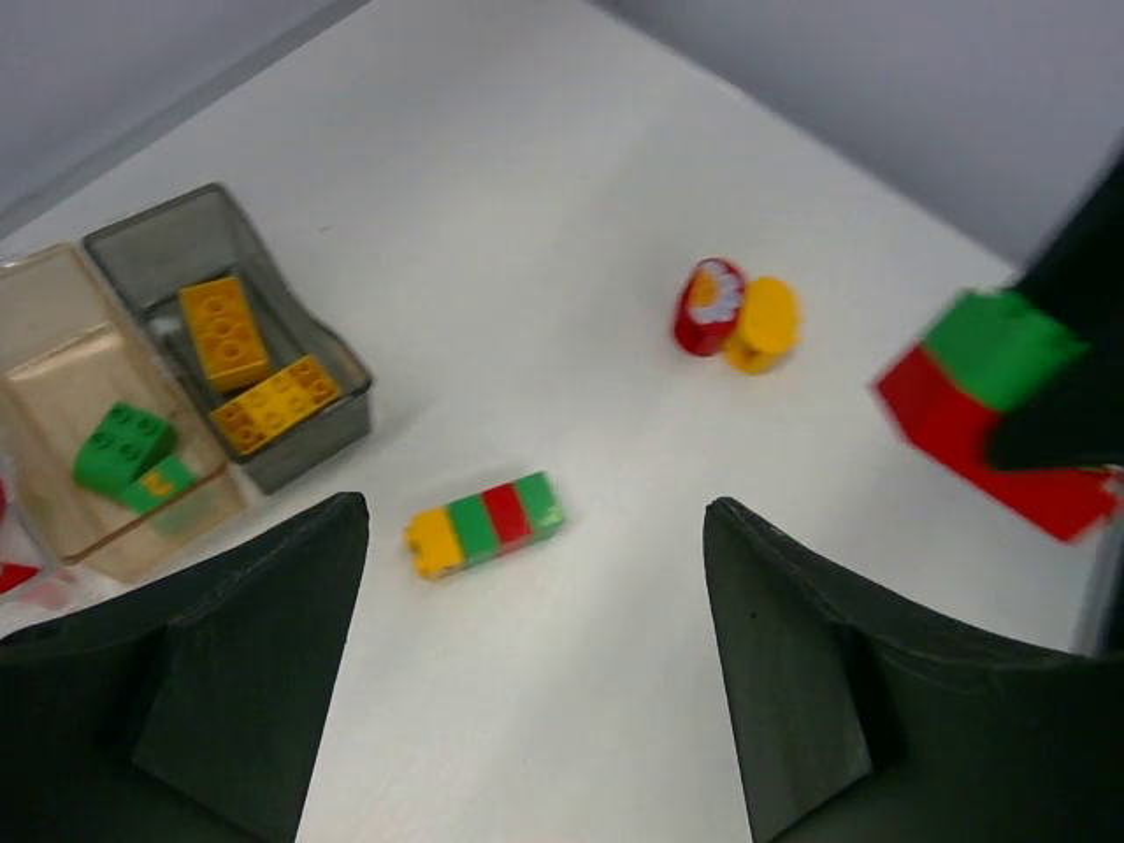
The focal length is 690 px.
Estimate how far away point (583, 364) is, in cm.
45.5
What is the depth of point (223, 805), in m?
0.09
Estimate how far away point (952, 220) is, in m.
0.63
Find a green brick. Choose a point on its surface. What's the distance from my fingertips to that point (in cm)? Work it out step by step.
Where the fingertips would meet: at (529, 510), depth ≈ 14.9 cm
Green brick: at (993, 343), depth ≈ 16.8 cm
Forward = object depth - fingertip depth = 16.8 - 14.9 = 1.9 cm
Right of the fingertips ≈ 11.4 cm
Down from the fingertips ≈ -3.9 cm
Distance = sqrt(forward^2 + right^2 + down^2) = sqrt(1.9^2 + 11.4^2 + (-3.9)^2) = 12.2 cm
